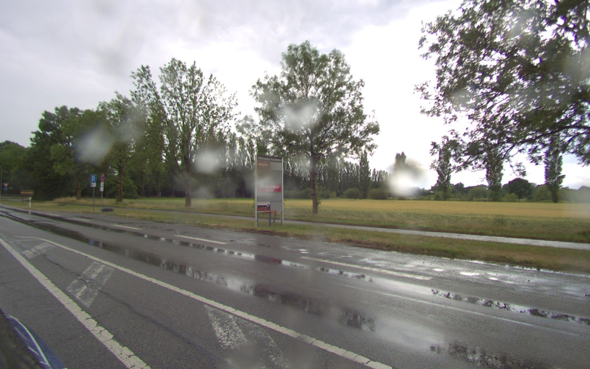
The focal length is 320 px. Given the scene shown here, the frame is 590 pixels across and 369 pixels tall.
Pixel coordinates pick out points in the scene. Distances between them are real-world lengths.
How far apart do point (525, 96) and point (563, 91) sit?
3.37 feet

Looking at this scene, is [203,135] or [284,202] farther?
[203,135]

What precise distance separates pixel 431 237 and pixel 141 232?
11.3 metres

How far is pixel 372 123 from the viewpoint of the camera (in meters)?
19.1

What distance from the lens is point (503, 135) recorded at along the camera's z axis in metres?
14.3

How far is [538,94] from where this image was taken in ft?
34.9

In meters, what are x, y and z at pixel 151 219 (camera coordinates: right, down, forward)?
(-9.28, 2.20, 20.46)

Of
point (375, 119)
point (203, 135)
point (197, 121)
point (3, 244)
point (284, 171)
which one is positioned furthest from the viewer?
point (197, 121)

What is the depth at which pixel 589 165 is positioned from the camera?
16.5 m

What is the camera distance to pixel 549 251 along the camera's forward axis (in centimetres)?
925

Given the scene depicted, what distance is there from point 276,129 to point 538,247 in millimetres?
15289

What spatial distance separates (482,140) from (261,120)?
12619 millimetres

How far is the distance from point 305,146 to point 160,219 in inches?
421

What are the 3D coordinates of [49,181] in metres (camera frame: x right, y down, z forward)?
(-41.71, -0.50, 53.38)

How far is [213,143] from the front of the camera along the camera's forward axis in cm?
3022

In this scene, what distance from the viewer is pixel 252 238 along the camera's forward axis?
11528 millimetres

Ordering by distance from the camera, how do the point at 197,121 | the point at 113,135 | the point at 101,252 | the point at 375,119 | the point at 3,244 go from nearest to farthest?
the point at 3,244 → the point at 375,119 → the point at 101,252 → the point at 197,121 → the point at 113,135

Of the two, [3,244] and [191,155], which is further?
[191,155]

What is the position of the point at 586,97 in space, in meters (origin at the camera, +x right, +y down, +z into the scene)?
(8.52, -2.47, 9.52)

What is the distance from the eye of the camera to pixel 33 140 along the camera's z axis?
154 ft

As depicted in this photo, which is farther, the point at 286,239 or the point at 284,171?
the point at 284,171

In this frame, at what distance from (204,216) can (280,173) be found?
35.5 feet

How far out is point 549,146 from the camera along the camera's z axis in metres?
14.3
